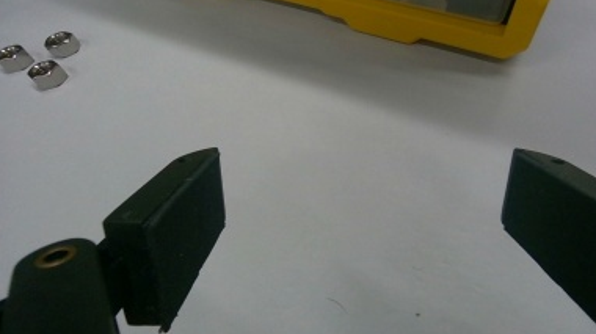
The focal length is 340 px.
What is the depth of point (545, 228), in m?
0.081
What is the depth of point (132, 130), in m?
0.228
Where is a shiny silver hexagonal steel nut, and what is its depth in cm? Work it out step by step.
Position in the image: (61, 43)
Endpoints: (52, 54), (72, 34)
Size in the image = √((72 − 52)² + (54 − 34)²) = 28 px
Physical size ≈ 2.3 cm
Distance = focal length × physical size ÷ size in the image = 340 × 2.3 ÷ 28 = 27.9 cm
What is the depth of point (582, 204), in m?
0.071
